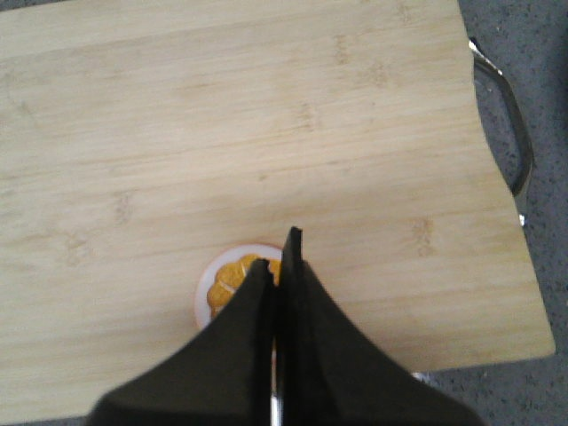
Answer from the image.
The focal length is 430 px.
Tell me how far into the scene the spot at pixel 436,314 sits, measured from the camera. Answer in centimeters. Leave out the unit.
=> 21
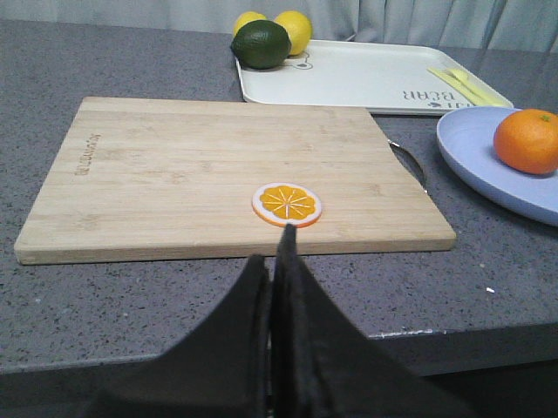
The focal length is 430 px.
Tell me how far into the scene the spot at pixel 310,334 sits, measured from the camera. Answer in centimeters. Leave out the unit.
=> 8
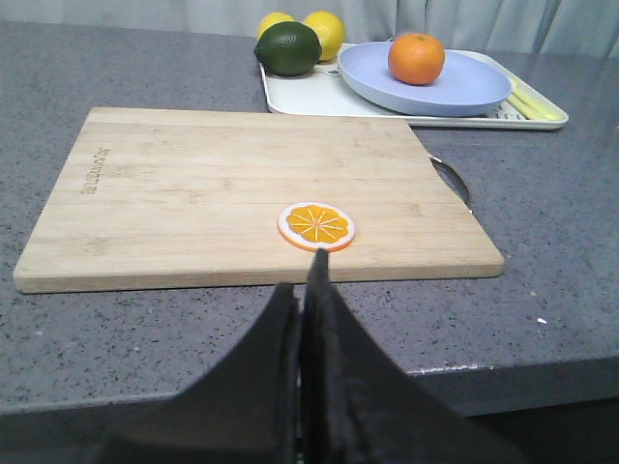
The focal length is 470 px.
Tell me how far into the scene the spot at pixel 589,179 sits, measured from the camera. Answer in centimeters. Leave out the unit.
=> 50
